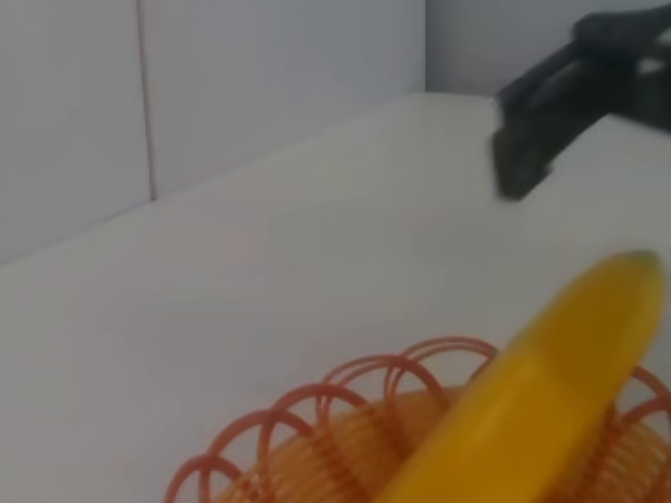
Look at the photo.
- Which object has the greater depth, the spot at pixel column 171, row 424 or the spot at pixel column 556, row 502? Reply in plain English.
- In this photo, of the spot at pixel column 171, row 424 and the spot at pixel column 556, row 502, the more distant one is the spot at pixel column 171, row 424.
- what depth is the spot at pixel column 225, row 258 at
Reply in plain English.
- Looking through the camera, the spot at pixel column 225, row 258 is about 62.0 centimetres away.
- Is the spot at pixel column 138, row 74 located more distant from the camera compared to the spot at pixel column 365, row 148? Return a boolean.
- False
- From where the camera stands, is the spot at pixel column 59, row 469 or the spot at pixel column 322, row 165 closer? Reply in plain English.
- In this photo, of the spot at pixel column 59, row 469 and the spot at pixel column 322, row 165, the one closer to the camera is the spot at pixel column 59, row 469.
- Calculate the distance from the spot at pixel column 138, row 74 to the spot at pixel column 556, row 502. Reply in plain English.
- The spot at pixel column 138, row 74 and the spot at pixel column 556, row 502 are 41.9 centimetres apart.
